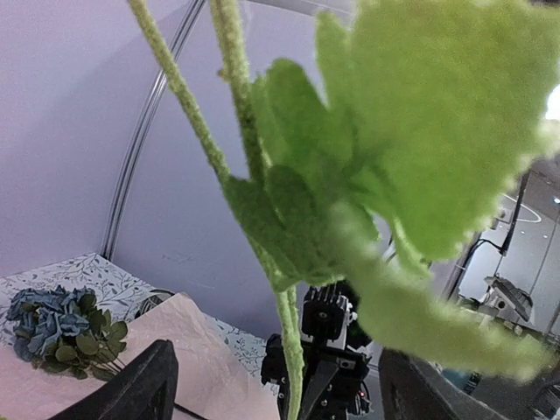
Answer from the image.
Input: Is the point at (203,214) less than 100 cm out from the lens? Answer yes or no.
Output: yes
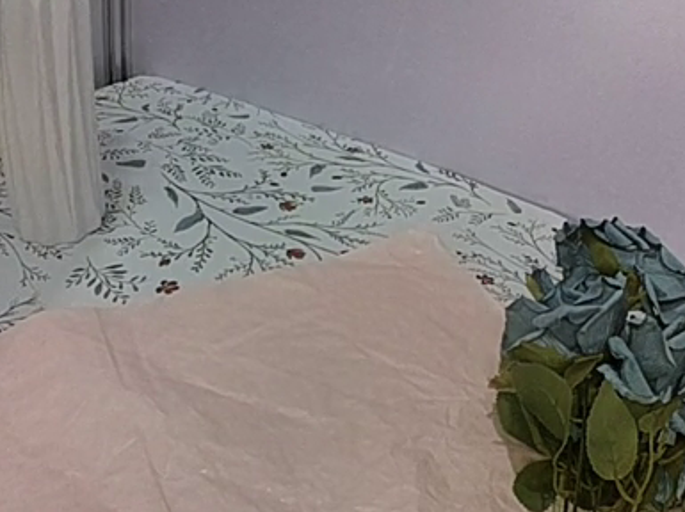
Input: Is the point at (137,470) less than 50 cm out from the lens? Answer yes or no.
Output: yes
